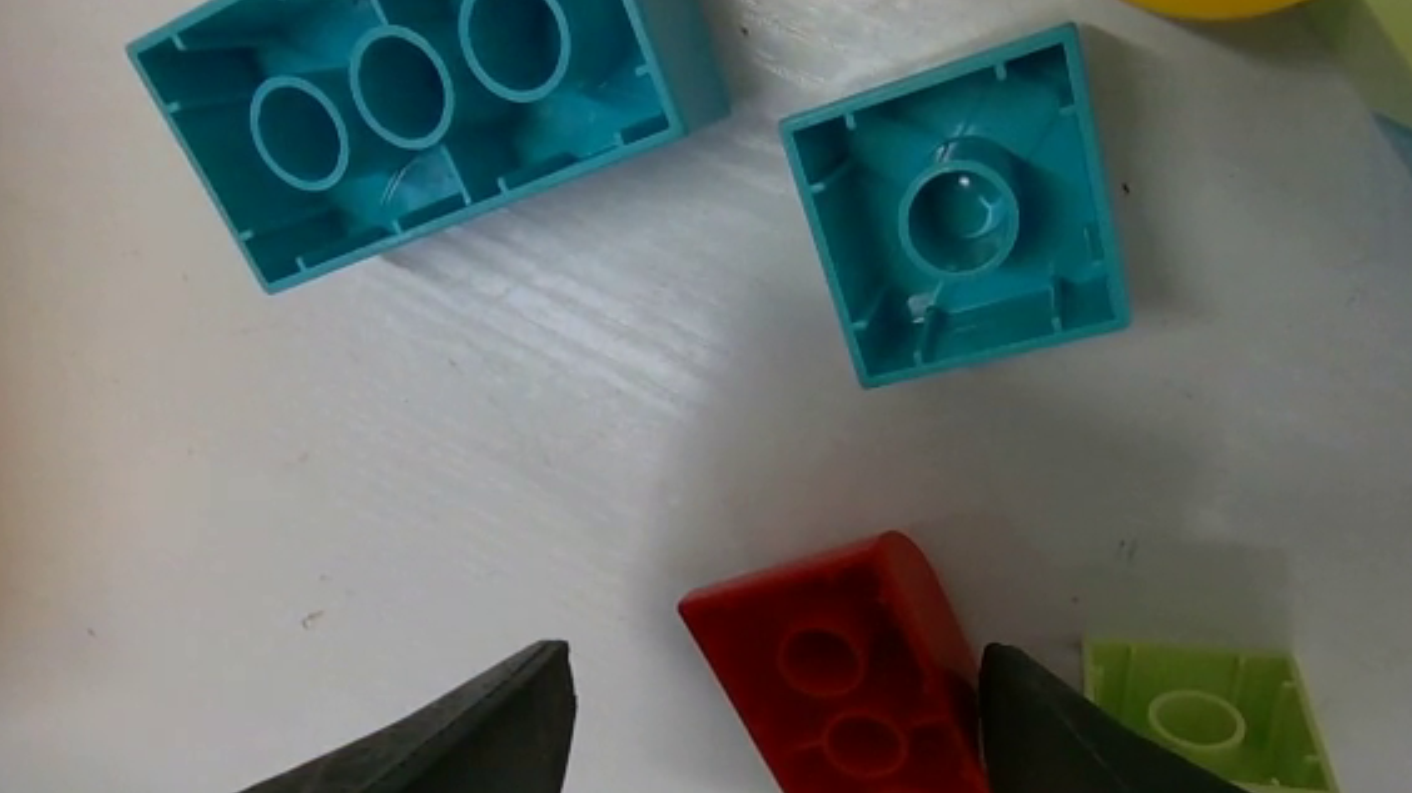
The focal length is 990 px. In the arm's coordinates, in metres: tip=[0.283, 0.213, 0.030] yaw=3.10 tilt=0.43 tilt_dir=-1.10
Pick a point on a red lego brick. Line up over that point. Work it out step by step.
Red lego brick: pixel (842, 659)
Going straight down, the gripper lands at: (771, 666)
Offset right in the picture ≈ 0.012 m
Offset up in the picture ≈ 0.006 m
Picture right, in the arm's axes = (cos(yaw), sin(yaw)) = (cos(3.10), sin(3.10)) = (-0.999, 0.042)
Picture up, in the arm's axes = (-sin(yaw), cos(yaw)) = (-0.042, -0.999)
Move = offset right × picture right + offset up × picture up = 0.012 × (-0.999, 0.042) + 0.006 × (-0.042, -0.999) = (-0.012, -0.005) m
Goal = tip + move = (0.283, 0.213) + (-0.012, -0.005) = (0.271, 0.208) m
Length of the move = √((-0.012)² + (-0.005)²) = 0.013 m
Already lined up (within 0.02 m)? 0.013 < 0.02, so yes
